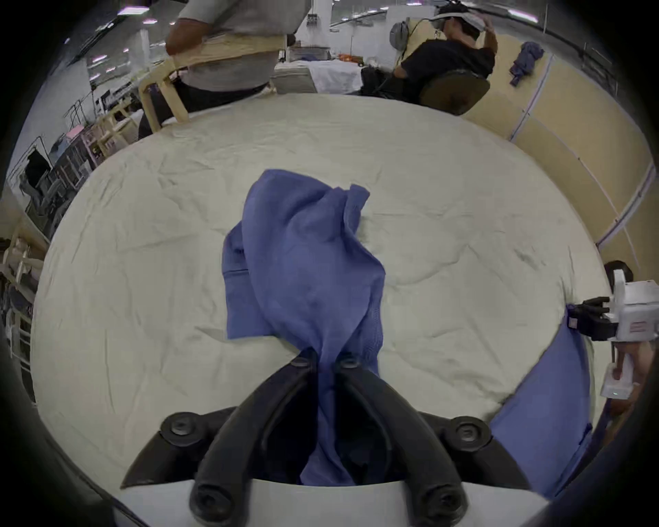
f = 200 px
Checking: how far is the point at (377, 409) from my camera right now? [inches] 2.5
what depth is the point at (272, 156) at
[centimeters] 21.5
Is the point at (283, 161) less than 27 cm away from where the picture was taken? yes
